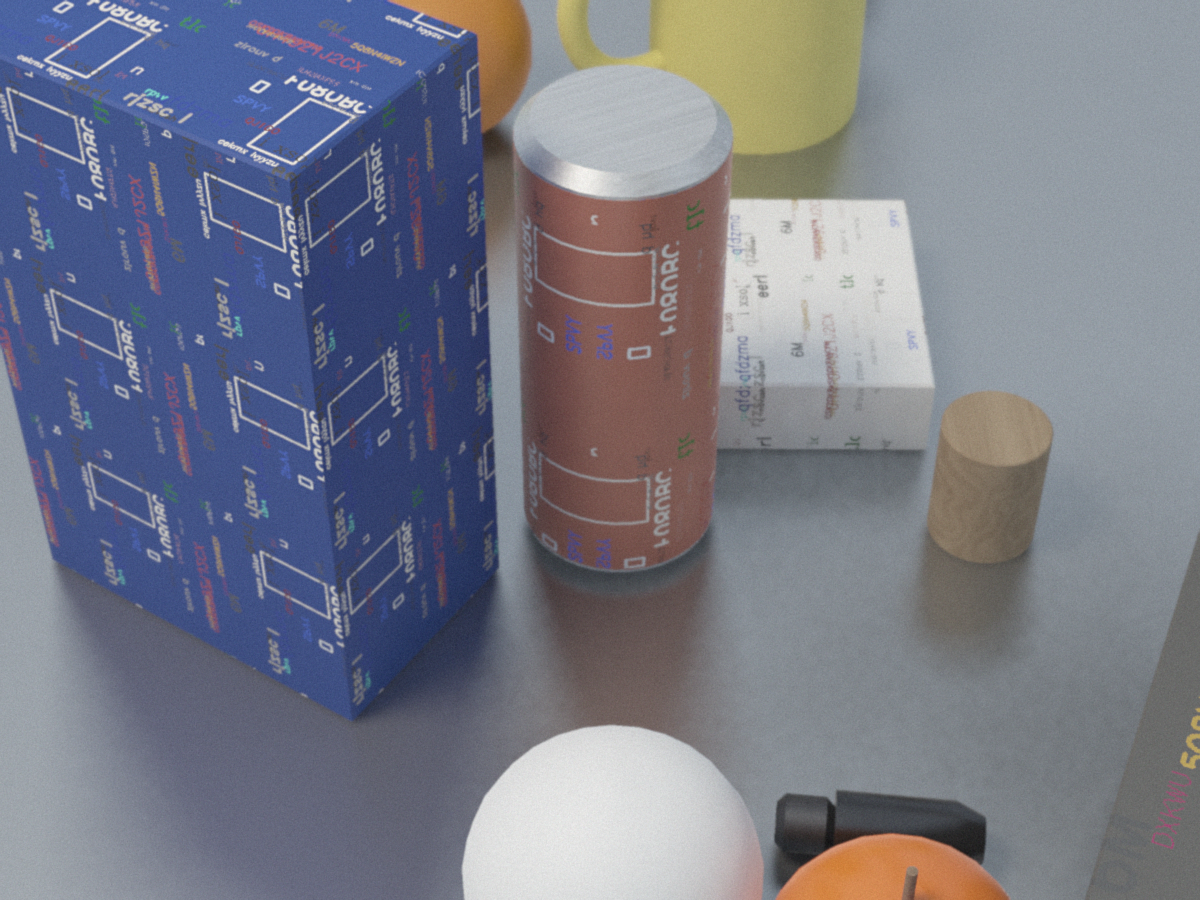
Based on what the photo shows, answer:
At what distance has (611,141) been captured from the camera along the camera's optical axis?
1.701 feet

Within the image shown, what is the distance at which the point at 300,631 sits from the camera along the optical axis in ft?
1.802

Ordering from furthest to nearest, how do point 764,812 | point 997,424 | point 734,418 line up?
point 734,418, point 997,424, point 764,812

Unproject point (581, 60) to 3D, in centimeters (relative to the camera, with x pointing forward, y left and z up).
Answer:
(72.4, 0.6, 12.8)

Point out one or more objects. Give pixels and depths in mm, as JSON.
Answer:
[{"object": "can", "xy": [620, 312], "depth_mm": 533}, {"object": "cylinder", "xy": [989, 476], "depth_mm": 581}]

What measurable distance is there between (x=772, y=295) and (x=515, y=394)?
0.268ft

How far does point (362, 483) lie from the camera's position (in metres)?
0.518

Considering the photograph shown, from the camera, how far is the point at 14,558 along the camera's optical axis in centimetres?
60.4

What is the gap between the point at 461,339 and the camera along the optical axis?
0.532 meters

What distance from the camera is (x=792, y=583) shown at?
598 mm

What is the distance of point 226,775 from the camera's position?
550 millimetres

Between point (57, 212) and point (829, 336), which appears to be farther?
point (829, 336)

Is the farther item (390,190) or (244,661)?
(244,661)

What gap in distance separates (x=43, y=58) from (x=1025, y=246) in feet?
1.138

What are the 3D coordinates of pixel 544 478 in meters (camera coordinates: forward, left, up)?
(0.584, 0.015, -0.008)

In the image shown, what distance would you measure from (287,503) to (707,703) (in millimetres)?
125

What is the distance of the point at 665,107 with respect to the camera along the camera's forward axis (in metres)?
0.529

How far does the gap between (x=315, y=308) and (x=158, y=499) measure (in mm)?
103
